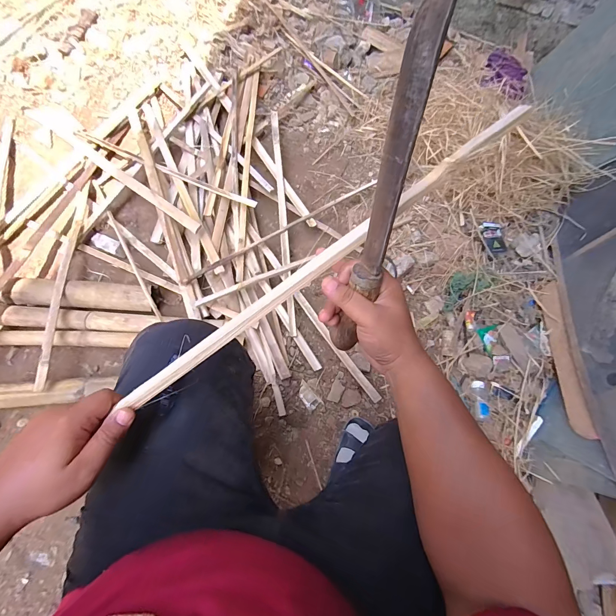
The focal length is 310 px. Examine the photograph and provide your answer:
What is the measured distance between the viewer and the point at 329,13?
4.640ft

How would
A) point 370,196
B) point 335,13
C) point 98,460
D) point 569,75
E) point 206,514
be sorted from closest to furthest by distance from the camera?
1. point 98,460
2. point 206,514
3. point 370,196
4. point 569,75
5. point 335,13

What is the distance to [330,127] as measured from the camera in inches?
46.22

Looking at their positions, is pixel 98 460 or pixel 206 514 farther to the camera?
pixel 206 514

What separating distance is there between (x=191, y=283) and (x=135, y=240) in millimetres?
257

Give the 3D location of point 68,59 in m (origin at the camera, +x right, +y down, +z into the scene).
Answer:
(-0.907, -0.943, 1.194)

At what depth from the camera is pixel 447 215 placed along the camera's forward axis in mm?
1014

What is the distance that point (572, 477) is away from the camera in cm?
68.2

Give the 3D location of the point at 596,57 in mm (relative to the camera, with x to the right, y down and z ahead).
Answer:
(994, -863, 1083)

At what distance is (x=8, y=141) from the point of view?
106.3 cm

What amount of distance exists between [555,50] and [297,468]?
1893 mm

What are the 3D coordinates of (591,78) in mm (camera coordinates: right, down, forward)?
(961, -779, 1068)

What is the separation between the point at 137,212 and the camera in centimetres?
98.2

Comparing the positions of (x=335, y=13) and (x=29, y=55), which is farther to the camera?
(x=335, y=13)

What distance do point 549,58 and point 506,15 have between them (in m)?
0.265

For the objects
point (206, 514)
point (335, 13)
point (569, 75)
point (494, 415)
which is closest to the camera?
point (206, 514)

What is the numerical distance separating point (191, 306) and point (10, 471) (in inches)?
21.52

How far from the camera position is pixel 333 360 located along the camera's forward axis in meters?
0.847

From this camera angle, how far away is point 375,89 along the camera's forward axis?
1.237m

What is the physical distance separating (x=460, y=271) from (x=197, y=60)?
4.073 ft

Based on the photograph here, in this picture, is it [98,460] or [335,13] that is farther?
[335,13]

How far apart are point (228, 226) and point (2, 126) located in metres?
0.925

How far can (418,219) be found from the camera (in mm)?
1032
